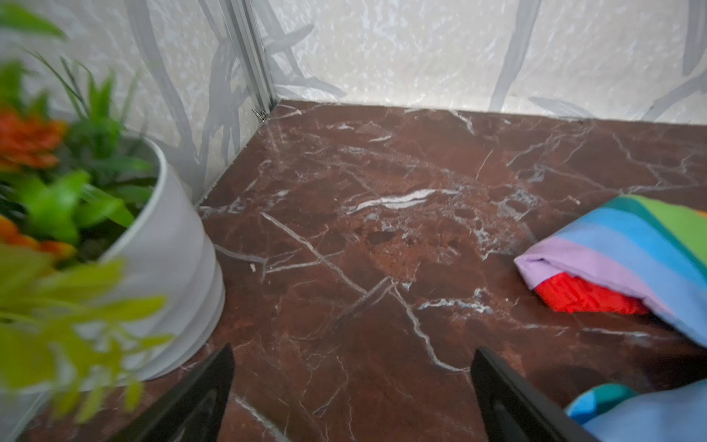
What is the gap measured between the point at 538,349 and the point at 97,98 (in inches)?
11.78

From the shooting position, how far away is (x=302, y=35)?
38.2 cm

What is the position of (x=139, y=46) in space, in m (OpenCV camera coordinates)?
(-0.225, -0.172, 0.262)

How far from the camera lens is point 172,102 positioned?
30.5cm

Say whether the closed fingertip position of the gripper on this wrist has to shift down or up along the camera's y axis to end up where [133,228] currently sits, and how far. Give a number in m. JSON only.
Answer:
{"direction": "up", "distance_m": 0.047}

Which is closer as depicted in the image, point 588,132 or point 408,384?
point 408,384

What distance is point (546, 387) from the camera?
161 millimetres

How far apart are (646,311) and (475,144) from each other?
0.696 feet

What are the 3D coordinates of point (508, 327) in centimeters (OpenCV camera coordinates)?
(11.7, 7.5, 18.5)

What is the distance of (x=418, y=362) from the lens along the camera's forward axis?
173 mm

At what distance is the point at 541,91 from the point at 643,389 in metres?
0.357

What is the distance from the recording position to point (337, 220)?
0.836 ft

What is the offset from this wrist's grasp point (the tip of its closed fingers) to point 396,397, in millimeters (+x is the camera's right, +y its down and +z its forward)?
(30, 57, 68)

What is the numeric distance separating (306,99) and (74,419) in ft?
1.467

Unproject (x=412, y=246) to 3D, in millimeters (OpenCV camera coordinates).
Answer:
(56, 23, 231)

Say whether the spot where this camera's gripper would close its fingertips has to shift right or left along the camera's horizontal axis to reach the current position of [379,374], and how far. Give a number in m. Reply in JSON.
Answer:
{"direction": "right", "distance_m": 0.019}

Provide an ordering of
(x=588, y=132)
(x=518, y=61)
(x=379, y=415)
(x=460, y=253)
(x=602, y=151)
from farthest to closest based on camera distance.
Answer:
(x=518, y=61) > (x=588, y=132) > (x=602, y=151) > (x=460, y=253) > (x=379, y=415)

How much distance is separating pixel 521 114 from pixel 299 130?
12.54 inches

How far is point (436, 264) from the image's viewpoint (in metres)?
0.219

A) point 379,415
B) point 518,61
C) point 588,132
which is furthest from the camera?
point 518,61

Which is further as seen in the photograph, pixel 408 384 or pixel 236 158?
pixel 236 158

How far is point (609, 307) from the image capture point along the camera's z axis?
17.8 cm

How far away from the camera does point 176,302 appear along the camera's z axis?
13.8 centimetres

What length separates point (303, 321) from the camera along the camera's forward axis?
19.5 cm

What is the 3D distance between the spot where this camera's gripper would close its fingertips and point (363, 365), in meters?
0.092

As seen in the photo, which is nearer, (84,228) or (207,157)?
(84,228)

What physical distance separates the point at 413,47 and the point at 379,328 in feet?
1.193
